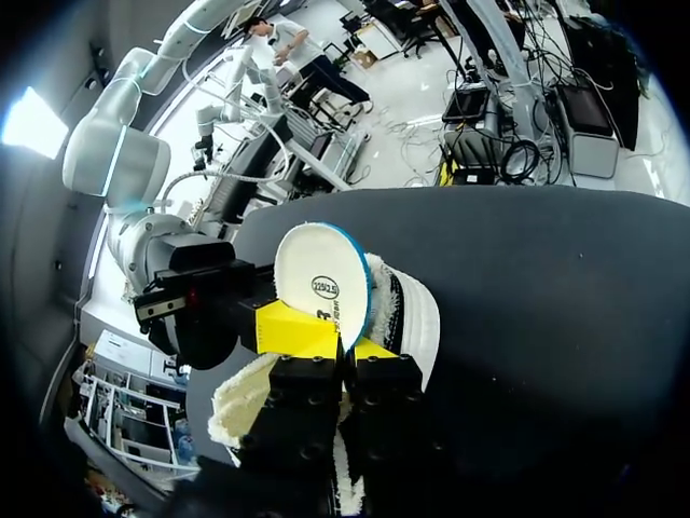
### Estimate how far from the lens the round black stamp at (326,287) is. Give it in millimeters. A rough figure will do.
114

### Is the spot at pixel (295,308) less than 70 mm out from the lens?
No

### From where this photo was taken, how far away is the spot at pixel (337,260)? Give it in millimeters. A rough figure will do.
110

### Please report the distance between the lens and the spot at pixel (485,256). Give it in millimeters. A rough figure will do.
131

### Find which of the spot at pixel (337,179) and the spot at pixel (247,152) lies farther from the camera.
spot at pixel (337,179)

### How much distance lies between the spot at pixel (337,179) and the round black stamp at (326,287), point to point? Give it in millimeters. A rough figure will do.
1530

### What's the depth to the spot at pixel (378,169)? Give it in millimeters. A rough figure will do.
1556

### For this image, is the spot at pixel (399,71) less than 1000 mm away from the camera?
No

